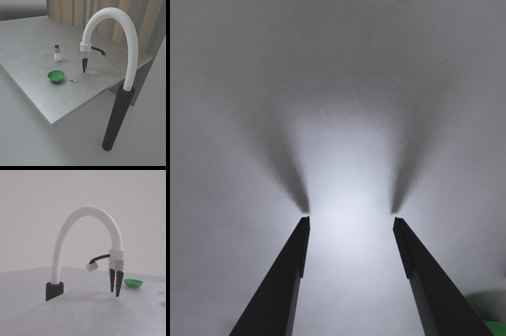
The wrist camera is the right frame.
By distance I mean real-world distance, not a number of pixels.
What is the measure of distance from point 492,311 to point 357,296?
0.128m

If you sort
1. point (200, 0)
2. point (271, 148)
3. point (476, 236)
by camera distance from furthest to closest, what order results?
point (476, 236) > point (271, 148) > point (200, 0)

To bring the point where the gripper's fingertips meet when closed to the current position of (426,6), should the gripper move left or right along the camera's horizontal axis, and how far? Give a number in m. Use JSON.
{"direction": "right", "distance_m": 0.029}

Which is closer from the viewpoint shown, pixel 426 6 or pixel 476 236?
pixel 426 6

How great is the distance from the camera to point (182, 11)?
0.311 feet

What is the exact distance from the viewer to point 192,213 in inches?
5.77

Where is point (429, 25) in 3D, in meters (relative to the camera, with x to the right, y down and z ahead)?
(0.041, -0.064, 0.098)

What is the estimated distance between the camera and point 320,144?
0.124m

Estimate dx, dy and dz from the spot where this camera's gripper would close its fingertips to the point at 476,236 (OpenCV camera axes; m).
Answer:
(0.091, 0.014, 0.017)

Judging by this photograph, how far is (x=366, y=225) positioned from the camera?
0.153 meters

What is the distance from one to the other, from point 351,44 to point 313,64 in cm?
2.0

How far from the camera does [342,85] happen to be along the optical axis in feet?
0.358

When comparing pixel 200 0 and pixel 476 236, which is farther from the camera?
pixel 476 236

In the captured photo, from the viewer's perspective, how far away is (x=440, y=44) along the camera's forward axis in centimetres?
10.1

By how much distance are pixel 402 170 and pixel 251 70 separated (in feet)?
0.322

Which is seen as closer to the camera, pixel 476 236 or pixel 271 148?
pixel 271 148

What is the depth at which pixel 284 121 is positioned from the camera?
0.386ft

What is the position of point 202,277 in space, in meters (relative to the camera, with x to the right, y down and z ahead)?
(-0.110, 0.089, 0.178)

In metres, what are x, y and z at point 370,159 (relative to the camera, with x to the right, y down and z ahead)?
(0.019, -0.005, 0.128)

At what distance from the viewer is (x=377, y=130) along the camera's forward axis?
12.0cm

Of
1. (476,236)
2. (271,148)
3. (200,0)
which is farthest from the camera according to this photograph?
(476,236)

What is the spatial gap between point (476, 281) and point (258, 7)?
9.35 inches

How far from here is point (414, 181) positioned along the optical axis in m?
0.136

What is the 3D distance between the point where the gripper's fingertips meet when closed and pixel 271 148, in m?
0.068

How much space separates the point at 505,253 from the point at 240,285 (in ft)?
0.695

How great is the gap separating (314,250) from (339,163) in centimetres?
7.5
